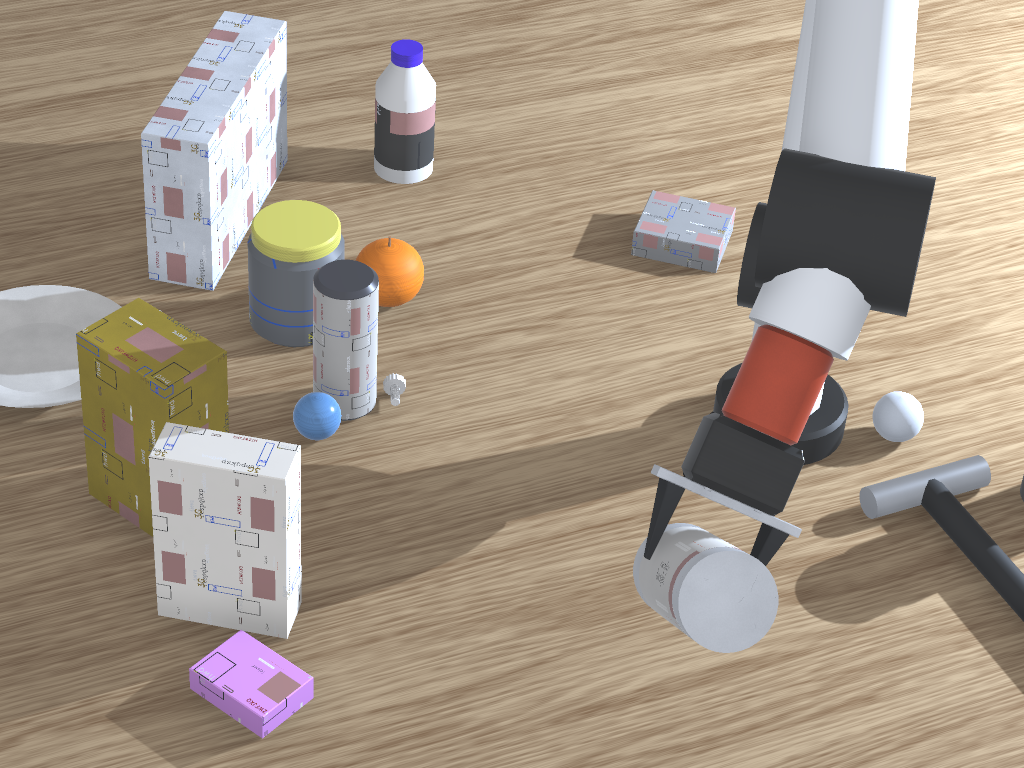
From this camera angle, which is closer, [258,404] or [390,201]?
[258,404]

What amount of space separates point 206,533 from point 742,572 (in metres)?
0.507

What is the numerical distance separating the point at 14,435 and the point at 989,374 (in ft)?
2.765

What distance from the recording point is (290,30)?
7.840ft

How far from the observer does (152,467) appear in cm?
160.8

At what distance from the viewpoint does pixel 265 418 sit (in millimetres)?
1889

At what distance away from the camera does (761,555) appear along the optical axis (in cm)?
135.2

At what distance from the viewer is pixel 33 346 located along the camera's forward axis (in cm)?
194.1

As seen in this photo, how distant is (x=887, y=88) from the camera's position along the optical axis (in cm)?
138.1

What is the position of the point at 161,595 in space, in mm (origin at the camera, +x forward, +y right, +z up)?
(1687, -262, -158)

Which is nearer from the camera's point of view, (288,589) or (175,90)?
(288,589)

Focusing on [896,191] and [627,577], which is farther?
[627,577]

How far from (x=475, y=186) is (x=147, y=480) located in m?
0.573

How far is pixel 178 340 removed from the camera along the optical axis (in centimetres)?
170.1

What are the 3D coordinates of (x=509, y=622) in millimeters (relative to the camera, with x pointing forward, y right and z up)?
(1717, -2, -181)

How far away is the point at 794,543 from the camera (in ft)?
5.920

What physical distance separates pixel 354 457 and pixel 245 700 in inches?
11.95
